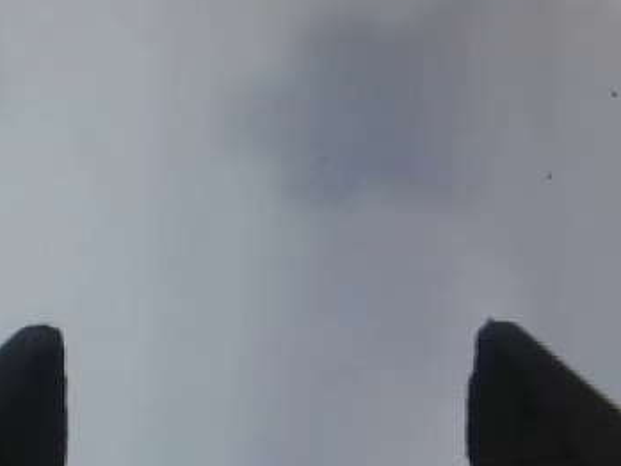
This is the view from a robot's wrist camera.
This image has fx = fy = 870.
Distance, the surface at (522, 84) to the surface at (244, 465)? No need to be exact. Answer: 0.17 m
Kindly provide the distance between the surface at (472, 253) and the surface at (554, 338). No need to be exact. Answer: 0.04 m
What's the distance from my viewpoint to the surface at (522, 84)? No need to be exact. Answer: 0.32 m
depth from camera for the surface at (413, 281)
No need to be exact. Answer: 0.31 m
